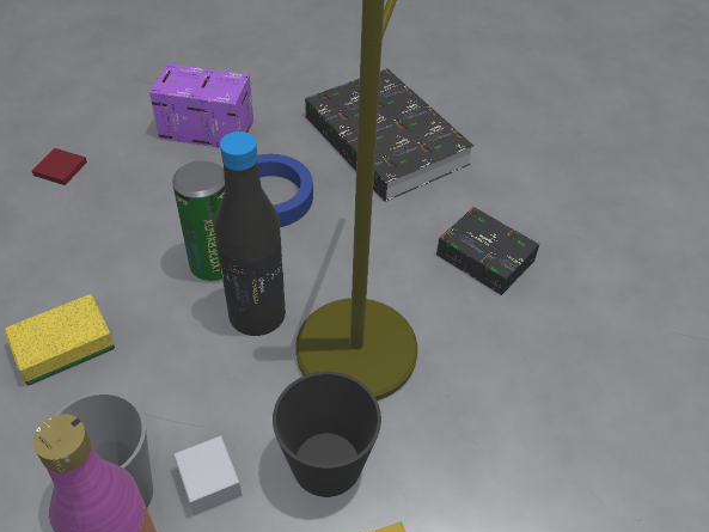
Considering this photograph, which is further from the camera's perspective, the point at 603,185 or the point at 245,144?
the point at 603,185

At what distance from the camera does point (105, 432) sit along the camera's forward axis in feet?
2.13

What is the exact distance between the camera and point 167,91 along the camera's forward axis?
0.94 meters

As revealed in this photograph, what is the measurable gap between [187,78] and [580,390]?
1.945 feet

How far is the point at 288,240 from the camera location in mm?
879

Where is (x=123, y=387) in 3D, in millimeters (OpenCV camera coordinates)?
(-225, 119, 745)

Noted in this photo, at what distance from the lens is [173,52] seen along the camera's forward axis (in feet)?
3.68

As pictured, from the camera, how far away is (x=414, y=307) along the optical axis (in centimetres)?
82.0

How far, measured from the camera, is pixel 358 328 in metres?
0.74

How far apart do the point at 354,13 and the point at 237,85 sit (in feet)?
1.11

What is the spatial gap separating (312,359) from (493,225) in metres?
0.26

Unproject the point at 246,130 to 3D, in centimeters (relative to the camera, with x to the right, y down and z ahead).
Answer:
(-14.0, -17.6, 99.4)

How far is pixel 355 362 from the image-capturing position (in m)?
0.76

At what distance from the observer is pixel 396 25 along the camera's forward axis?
3.876ft

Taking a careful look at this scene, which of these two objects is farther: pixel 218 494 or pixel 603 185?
pixel 603 185

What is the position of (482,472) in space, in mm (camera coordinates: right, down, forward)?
(115, 186, 698)

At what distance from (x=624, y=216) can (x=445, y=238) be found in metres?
0.23

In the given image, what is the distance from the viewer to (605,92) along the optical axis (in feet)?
3.54

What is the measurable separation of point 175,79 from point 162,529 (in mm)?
549

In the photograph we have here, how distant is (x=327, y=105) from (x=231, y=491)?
0.53m
